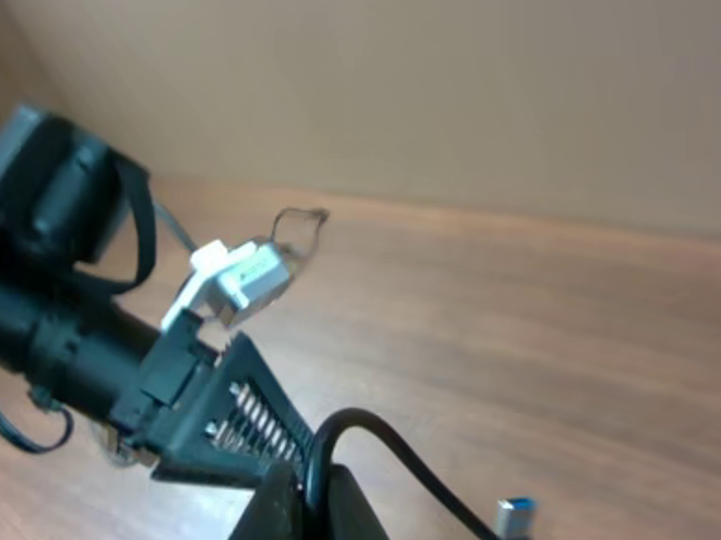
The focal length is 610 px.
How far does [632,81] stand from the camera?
50.1 centimetres

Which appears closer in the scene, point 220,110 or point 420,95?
point 420,95

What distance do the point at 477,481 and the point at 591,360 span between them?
14.1cm

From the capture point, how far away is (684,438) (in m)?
0.444

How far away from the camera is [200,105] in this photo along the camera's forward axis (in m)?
0.793

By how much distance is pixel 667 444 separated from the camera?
44.4cm

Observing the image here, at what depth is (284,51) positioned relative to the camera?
657 millimetres

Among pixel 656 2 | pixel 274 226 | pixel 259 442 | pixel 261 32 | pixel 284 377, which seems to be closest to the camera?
pixel 259 442

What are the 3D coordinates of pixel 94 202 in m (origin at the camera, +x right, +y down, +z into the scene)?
(-0.124, -0.032, 0.272)

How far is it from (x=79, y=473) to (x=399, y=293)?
1.177 ft

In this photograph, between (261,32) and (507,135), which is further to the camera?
(261,32)

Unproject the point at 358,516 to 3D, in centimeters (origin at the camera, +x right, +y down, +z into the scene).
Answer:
(0.0, 3.0, 7.3)

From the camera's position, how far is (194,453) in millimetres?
251

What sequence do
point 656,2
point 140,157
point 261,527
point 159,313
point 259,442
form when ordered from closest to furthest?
point 261,527 < point 259,442 < point 656,2 < point 159,313 < point 140,157

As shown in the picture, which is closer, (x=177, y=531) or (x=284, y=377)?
(x=177, y=531)

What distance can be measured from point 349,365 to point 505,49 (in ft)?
1.033

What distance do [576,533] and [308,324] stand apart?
311 mm

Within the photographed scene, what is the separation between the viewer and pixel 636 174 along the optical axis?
0.561 m

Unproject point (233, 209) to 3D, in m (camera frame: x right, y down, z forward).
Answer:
(-0.176, -0.084, 0.826)

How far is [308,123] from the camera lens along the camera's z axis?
71.9 cm

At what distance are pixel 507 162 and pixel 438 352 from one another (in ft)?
0.686

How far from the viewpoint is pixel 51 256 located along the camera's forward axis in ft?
0.868

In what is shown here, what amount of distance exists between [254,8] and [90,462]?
49.3 centimetres
